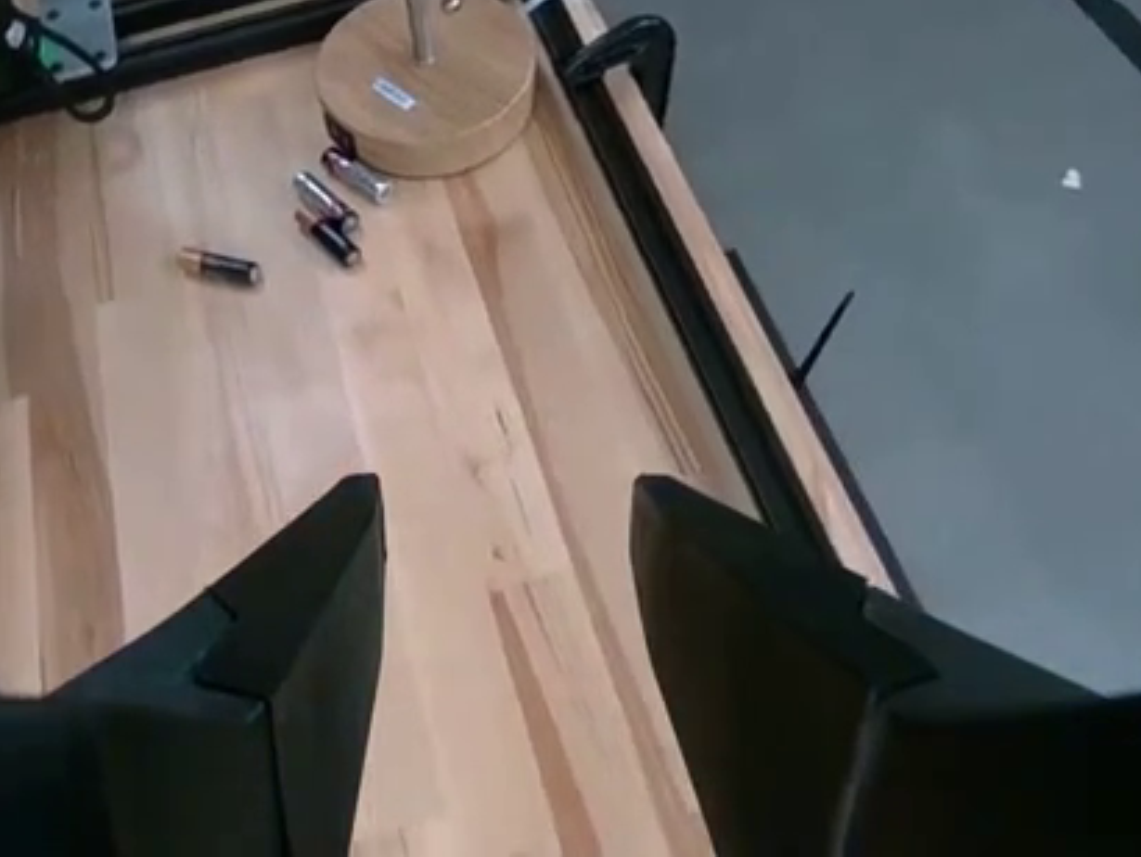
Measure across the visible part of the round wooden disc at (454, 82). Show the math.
Physical span ≈ 13.4 cm
Endpoints: (318, 82), (532, 82)
Span in the image = 532 − 318 = 214 px
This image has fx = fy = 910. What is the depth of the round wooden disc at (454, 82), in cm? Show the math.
Distance = focal length × physical span / span in the image = 910 × 13.4 / 214 = 57.0 cm
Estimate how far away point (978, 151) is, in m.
1.59
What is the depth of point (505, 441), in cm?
47.9
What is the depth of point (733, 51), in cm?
175.4
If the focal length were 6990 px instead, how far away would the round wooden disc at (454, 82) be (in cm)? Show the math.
Distance = focal length × physical span / span in the image = 6990 × 13.4 / 214 = 437.7 cm
